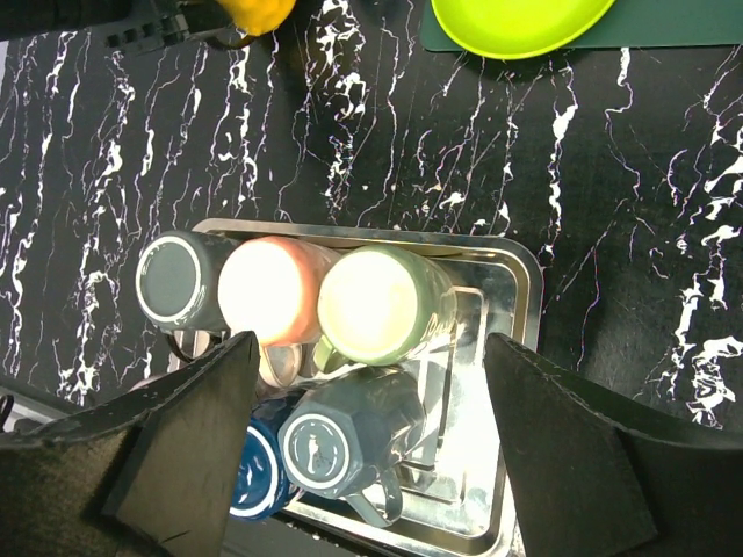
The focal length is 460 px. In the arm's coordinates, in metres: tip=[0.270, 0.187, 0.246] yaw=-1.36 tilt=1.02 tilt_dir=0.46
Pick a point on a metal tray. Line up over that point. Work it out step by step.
Metal tray: at (457, 499)
Spot straight below the gripper: (485, 334)
Offset right in the picture ≈ -0.026 m
Offset up in the picture ≈ -0.132 m
Picture right, in the arm's axes = (cos(yaw), sin(yaw)) = (cos(-1.36), sin(-1.36)) = (0.209, -0.978)
Picture up, in the arm's axes = (-sin(yaw), cos(yaw)) = (0.978, 0.209)
Move = offset right * picture right + offset up * picture up = -0.026 * (0.209, -0.978) + (-0.132) * (0.978, 0.209) = (-0.135, -0.002) m
Target = tip + move = (0.270, 0.187) + (-0.135, -0.002) = (0.135, 0.185) m
Distance to move = sqrt((-0.135)^2 + (-0.002)^2) = 0.135 m
Lined up before the move (within 0.02 m)? 0.135 >= 0.02, so no
